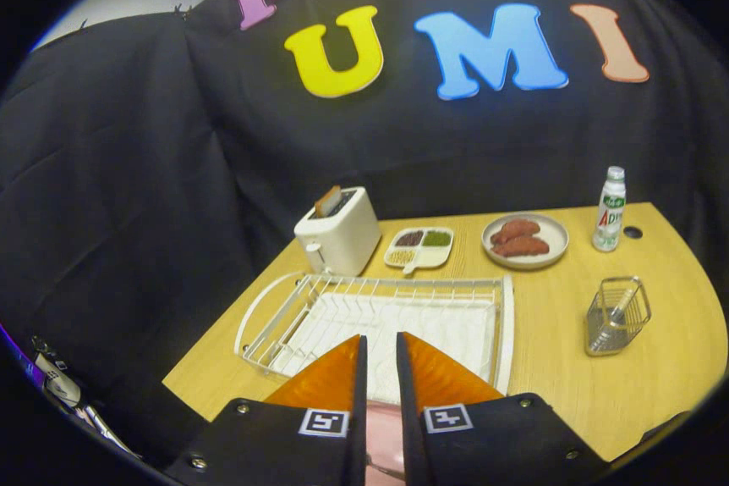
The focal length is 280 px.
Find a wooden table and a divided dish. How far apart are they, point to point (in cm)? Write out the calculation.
Wooden table: pixel (558, 370), depth ~ 28.0 cm
Divided dish: pixel (420, 246), depth ~ 66.0 cm
Gap in the image plane ~ 23.6 cm
Depth gap = 66.0 - 28.0 = 38.0 cm
Straight-line distance = sqrt(gap in the image plane**2 + depth gap**2) = sqrt(23.6**2 + 38.0**2) = 44.7 cm
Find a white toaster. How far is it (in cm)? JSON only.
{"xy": [338, 234], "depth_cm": 57.1}
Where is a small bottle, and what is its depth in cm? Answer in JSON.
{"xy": [611, 208], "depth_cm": 40.1}
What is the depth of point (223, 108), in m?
0.788
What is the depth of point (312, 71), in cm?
64.9
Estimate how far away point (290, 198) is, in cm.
92.8
